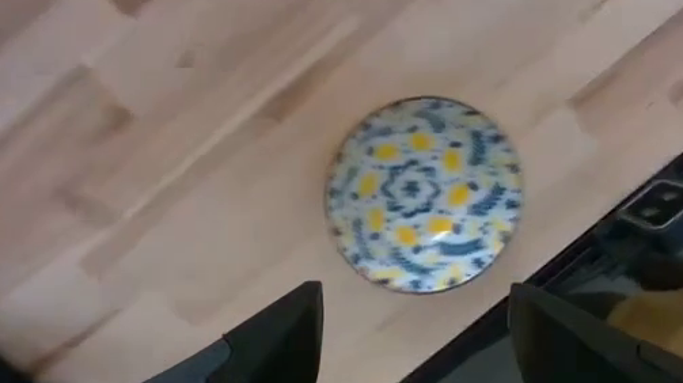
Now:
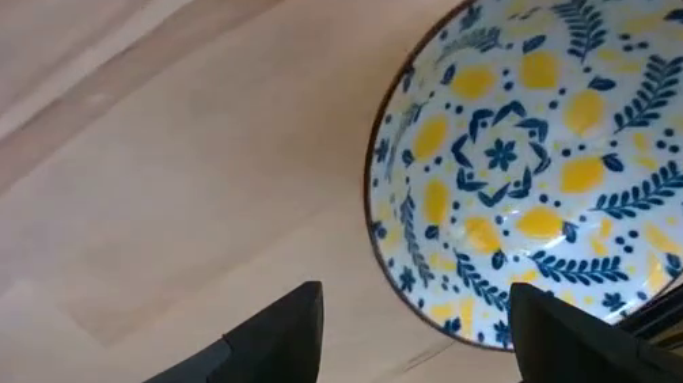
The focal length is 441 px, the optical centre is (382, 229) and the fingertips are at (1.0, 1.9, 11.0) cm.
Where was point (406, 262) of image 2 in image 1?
[355, 250]
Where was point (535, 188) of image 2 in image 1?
[434, 205]
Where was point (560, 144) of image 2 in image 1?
[443, 179]
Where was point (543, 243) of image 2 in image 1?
[442, 236]
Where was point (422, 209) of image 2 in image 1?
[367, 224]
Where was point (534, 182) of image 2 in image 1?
[433, 202]
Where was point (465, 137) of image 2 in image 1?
[387, 182]
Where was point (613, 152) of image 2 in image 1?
[471, 180]
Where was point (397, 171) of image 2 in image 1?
[347, 204]
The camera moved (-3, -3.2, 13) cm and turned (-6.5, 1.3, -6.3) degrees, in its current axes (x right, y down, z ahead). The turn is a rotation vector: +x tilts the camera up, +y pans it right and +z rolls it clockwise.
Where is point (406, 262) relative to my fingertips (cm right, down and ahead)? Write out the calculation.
Match in image 1: (355, 250)
Lens distortion: small
With the camera's turn undone = (355, 250) rotated by (6.5, -1.3, 6.3) degrees = (346, 196)
Parallax in y = 196 - 262 = -66 px
Pixels from centre = 196 - 229 = -33 px
Depth = (focal length × move down - pixels from centre × move ahead) / parallax = (441 × (-3.2) - (-33) × 13) / (-66) = (-1411.2 - (-429)) / (-66) = -982.2 / (-66) = 14.9 cm
Right of the camera = (x - centre x) × depth / focal length = (406 - 382) × 14.9 / 441 = 0.8 cm
Down from the camera = (y - centre y) × depth / focal length = (262 - 229) × 14.9 / 441 = 1.1 cm
Offset = (right, down, depth) - fingertips = (0.8, 1.1, 14.9) - (1.0, 1.9, 11.0) = (-0.2, -0.8, 3.9) cm
Is that point where the fingertips would close? no
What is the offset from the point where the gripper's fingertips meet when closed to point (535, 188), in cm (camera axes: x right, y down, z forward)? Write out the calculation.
Match in image 1: (434, 205)
Lens distortion: small
With the camera's turn undone = (434, 205) rotated by (6.5, -1.3, 6.3) degrees = (430, 160)
Parallax in x = 430 - 535 = -105 px
Pixels from centre = 430 - 382 = 48 px
Depth = (focal length × move right - pixels from centre × move ahead) / parallax = (441 × (-3) - 48 × 13) / (-105) = (-1323 - 624) / (-105) = -1947 / (-105) = 18.5 cm
Right of the camera = (x - centre x) × depth / focal length = (535 - 382) × 18.5 / 441 = 6.4 cm
Down from the camera = (y - centre y) × depth / focal length = (188 - 229) × 18.5 / 441 = -1.7 cm
Offset = (right, down, depth) - fingertips = (6.4, -1.7, 18.5) - (1.0, 1.9, 11.0) = (5.4, -3.6, 7.5) cm
Is that point where the fingertips would close? no
